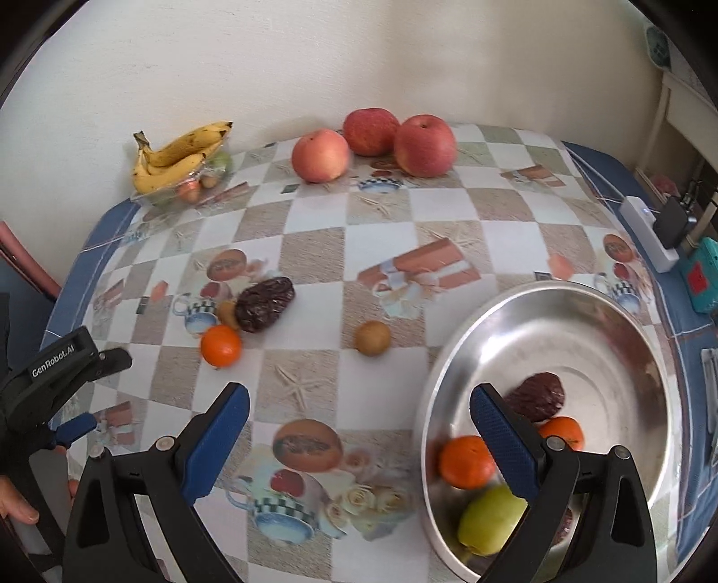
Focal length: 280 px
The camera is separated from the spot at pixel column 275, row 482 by 16.1 cm.
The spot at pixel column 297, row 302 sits 23.2 cm from the camera.
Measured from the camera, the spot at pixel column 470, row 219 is 24.0 cm away.
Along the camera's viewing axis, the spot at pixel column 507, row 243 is 22.3 cm out.
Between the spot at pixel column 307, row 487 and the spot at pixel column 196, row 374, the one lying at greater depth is the spot at pixel column 196, row 374.
